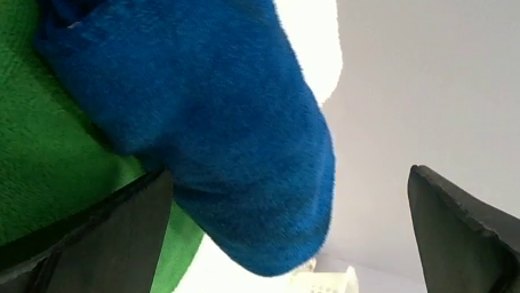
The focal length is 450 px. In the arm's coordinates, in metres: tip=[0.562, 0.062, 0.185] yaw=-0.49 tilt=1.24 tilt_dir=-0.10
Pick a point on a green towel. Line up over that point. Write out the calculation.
Green towel: pixel (1, 153)
Going straight down, the gripper lands at: (282, 170)
Error right in the picture ≈ -0.052 m
Error up in the picture ≈ 0.028 m
Picture right, in the arm's axes = (cos(yaw), sin(yaw)) = (cos(-0.49), sin(-0.49)) = (0.882, -0.471)
Picture up, in the arm's axes = (-sin(yaw), cos(yaw)) = (0.471, 0.882)
Move = error right × picture right + error up × picture up = -0.052 × (0.882, -0.471) + 0.028 × (0.471, 0.882) = (-0.033, 0.049) m
Target = tip + move = (0.562, 0.062) + (-0.033, 0.049) = (0.529, 0.111) m
Length of the move = √((-0.033)² + 0.049²) = 0.059 m
Already lined up (within 0.02 m)? 0.059 ≥ 0.02, so no
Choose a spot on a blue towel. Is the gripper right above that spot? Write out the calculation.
Blue towel: pixel (183, 83)
Going straight down, the gripper lands at: (282, 170)
Error right in the picture ≈ -0.020 m
Error up in the picture ≈ 0.038 m
Picture right, in the arm's axes = (cos(yaw), sin(yaw)) = (cos(-0.49), sin(-0.49)) = (0.882, -0.471)
Picture up, in the arm's axes = (-sin(yaw), cos(yaw)) = (0.471, 0.882)
Move = error right × picture right + error up × picture up = -0.020 × (0.882, -0.471) + 0.038 × (0.471, 0.882) = (0.000, 0.043) m
Target = tip + move = (0.562, 0.062) + (0.000, 0.043) = (0.562, 0.105) m
Length of the move = √(0.000² + 0.043²) = 0.043 m
Lined up (within 0.02 m)? 0.043 ≥ 0.02, so no
